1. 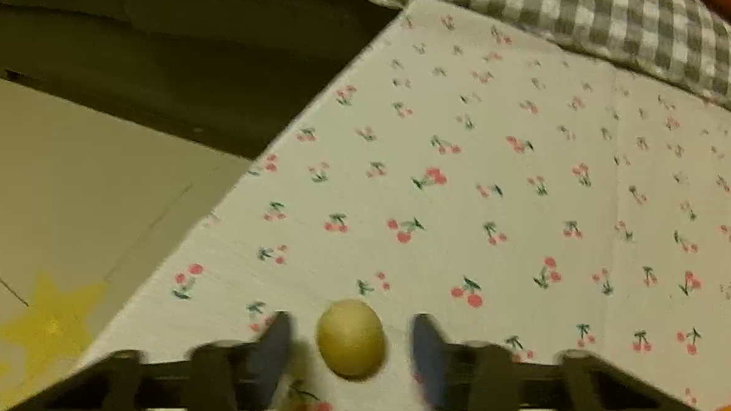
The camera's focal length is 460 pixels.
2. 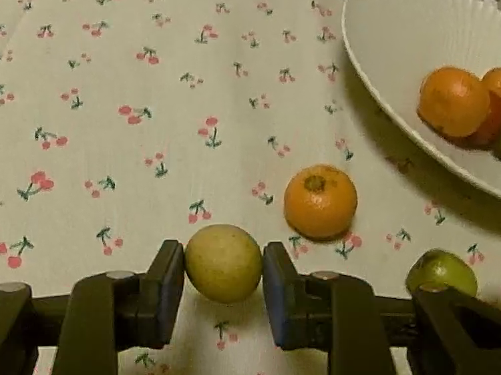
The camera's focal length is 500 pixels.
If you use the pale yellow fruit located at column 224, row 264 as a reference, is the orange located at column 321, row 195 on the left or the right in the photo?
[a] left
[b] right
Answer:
[b]
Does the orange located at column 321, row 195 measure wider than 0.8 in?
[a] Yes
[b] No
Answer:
[a]
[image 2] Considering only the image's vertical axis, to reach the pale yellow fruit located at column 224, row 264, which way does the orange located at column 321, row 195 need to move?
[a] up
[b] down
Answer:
[b]
